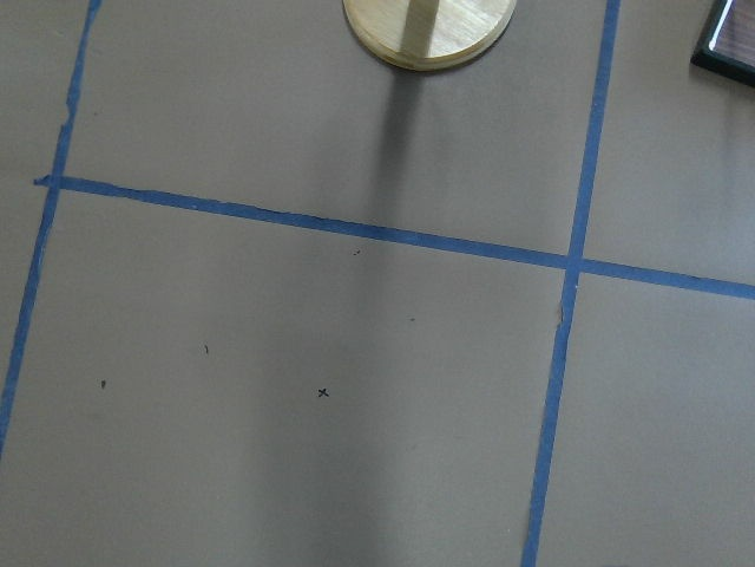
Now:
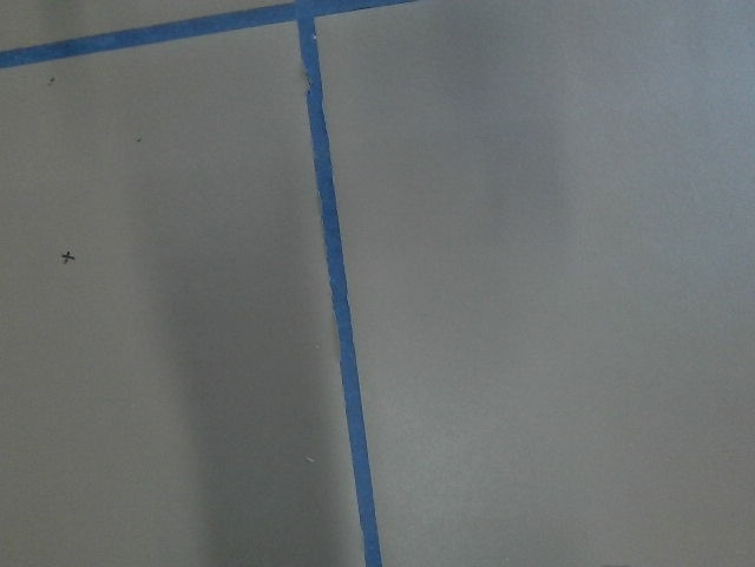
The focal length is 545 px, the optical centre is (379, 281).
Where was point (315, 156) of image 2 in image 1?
[550, 376]
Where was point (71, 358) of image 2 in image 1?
[297, 477]
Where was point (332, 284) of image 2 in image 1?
[535, 482]
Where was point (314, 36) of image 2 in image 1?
[576, 285]
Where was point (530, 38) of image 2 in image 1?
[742, 338]
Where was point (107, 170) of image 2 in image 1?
[379, 335]
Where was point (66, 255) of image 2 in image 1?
[322, 391]
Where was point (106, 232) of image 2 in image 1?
[362, 383]
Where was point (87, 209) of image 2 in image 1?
[352, 360]
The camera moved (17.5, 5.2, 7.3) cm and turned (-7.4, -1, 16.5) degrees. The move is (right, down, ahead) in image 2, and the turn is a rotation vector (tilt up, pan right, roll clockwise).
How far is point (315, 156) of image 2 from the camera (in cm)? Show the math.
Match in image 1: (550, 376)
Lens distortion: small
Without the rotation = (550, 376) rotated by (7.4, 1, -16.5) degrees = (569, 253)
Parallax in x = 569 − 315 = 254 px
Pixels from centre = 569 − 379 = 190 px
Depth = (focal length × move right − pixels from centre × move ahead) / parallax = (545 × 17.5 − 190 × 7.3) / 254 = (9537.5 − 1387) / 254 = 8150.5 / 254 = 32.1 cm
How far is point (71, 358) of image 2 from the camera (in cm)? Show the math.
Match in image 1: (297, 477)
Lens distortion: small
Without the rotation = (297, 477) rotated by (7.4, 1, -16.5) degrees = (356, 414)
Parallax in x = 356 − 71 = 285 px
Pixels from centre = 356 − 379 = -23 px
Depth = (focal length × move right − pixels from centre × move ahead) / parallax = (545 × 17.5 − (-23) × 7.3) / 285 = (9537.5 − (-167.9)) / 285 = 9705.4 / 285 = 34.1 cm
